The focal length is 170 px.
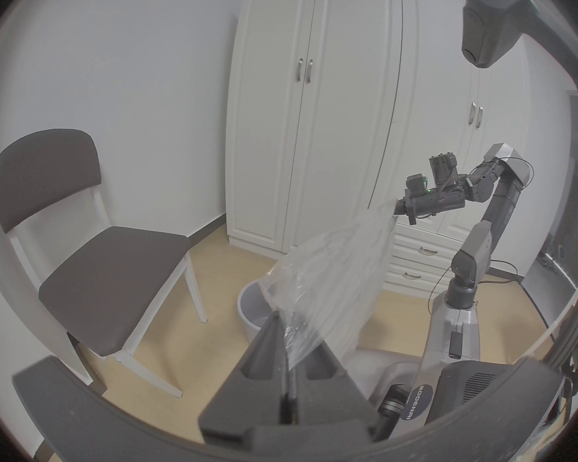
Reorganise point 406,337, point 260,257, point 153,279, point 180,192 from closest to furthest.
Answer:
point 153,279 → point 406,337 → point 180,192 → point 260,257

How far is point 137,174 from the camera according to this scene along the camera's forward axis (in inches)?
23.28

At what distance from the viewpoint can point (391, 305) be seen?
0.856 metres

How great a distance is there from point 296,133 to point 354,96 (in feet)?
0.999

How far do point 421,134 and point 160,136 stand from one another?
1184 mm

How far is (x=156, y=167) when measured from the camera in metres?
0.682

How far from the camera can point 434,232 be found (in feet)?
2.336

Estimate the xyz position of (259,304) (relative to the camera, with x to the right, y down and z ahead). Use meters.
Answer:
(-0.121, 0.308, 0.685)

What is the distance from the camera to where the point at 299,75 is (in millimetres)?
581

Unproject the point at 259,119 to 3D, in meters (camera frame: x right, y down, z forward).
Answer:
(-0.145, -0.541, 0.734)

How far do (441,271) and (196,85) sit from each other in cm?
173.8

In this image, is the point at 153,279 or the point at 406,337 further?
the point at 406,337

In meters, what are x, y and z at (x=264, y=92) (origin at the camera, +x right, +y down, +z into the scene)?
(-0.116, -0.651, 0.662)

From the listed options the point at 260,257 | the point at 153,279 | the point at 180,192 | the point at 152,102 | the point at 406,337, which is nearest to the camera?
the point at 153,279

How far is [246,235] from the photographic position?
108.7 centimetres

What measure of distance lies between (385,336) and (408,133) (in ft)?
3.052

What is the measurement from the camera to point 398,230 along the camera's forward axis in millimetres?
769

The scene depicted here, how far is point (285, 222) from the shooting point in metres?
0.955

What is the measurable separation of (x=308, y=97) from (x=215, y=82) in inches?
26.15

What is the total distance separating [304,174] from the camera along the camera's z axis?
79.7cm

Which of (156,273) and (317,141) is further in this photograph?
(317,141)

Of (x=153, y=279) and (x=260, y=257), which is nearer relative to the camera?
(x=153, y=279)
